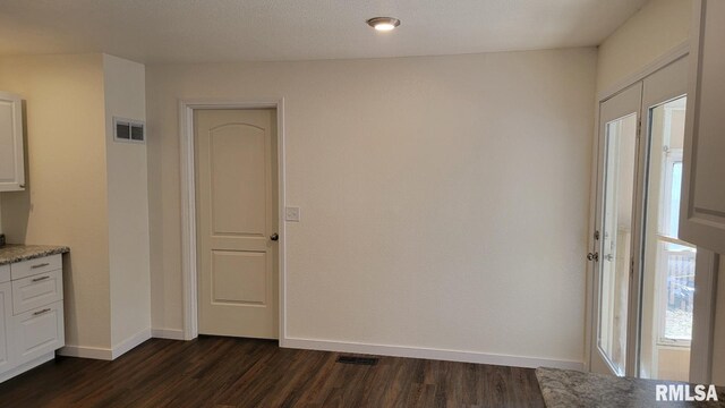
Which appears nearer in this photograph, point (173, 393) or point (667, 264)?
point (667, 264)

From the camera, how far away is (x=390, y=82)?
3582 mm

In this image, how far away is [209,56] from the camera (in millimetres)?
3572

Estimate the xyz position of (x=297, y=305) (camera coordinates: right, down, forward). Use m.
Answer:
(-0.55, 0.86, 3.85)

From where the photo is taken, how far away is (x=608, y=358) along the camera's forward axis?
292 centimetres

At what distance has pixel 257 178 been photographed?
3926mm

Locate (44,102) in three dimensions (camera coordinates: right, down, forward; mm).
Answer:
(-2505, -799, 3570)

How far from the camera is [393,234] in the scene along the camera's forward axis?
12.0 feet

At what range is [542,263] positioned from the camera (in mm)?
3467

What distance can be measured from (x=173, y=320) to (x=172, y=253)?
1.99 feet

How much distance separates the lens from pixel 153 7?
2484 mm

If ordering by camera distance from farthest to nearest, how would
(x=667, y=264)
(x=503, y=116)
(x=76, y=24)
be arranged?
(x=503, y=116) > (x=76, y=24) > (x=667, y=264)

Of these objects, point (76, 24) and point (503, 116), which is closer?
point (76, 24)

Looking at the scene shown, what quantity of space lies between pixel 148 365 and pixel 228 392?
860mm

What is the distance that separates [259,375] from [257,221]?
1280mm

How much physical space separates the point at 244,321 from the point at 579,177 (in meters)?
3.03

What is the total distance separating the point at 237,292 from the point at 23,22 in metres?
2.48

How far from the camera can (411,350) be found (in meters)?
3.69

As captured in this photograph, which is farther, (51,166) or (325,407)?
(51,166)

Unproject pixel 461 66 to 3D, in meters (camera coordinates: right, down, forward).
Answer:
(0.76, -1.06, 3.47)

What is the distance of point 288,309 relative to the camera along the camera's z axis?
3.86m

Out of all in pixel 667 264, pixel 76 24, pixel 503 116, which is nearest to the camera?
pixel 667 264

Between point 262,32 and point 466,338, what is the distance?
2.72m
